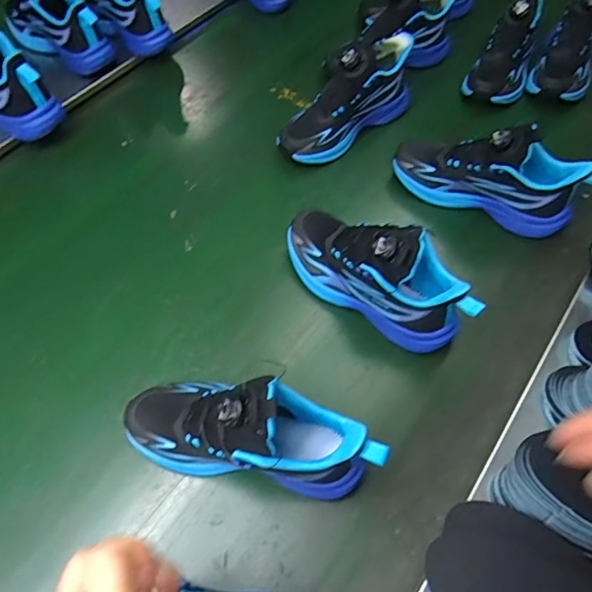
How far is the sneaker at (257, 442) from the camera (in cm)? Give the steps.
Edge pixels: (125, 407), (389, 455)
Real size parallel to the image plane ≈ 25.0 cm
Size in the image = √((389 − 125)² + (455 − 407)²) = 268 px
Focal length ≈ 490 px
Distance = focal length × real size / size in the image = 490 × 25.0 / 268 = 45.7 cm
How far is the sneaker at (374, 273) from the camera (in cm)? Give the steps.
Edge pixels: (301, 212), (475, 316)
Real size parallel to the image plane ≈ 23.4 cm
Size in the image = √((475 − 301)² + (316 − 212)²) = 203 px
Distance = focal length × real size / size in the image = 490 × 23.4 / 203 = 56.5 cm
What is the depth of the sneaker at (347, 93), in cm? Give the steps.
Edge pixels: (405, 33), (303, 164)
Real size parallel to the image plane ≈ 24.1 cm
Size in the image = √((405 − 303)² + (164 − 33)²) = 166 px
Distance = focal length × real size / size in the image = 490 × 24.1 / 166 = 71.1 cm
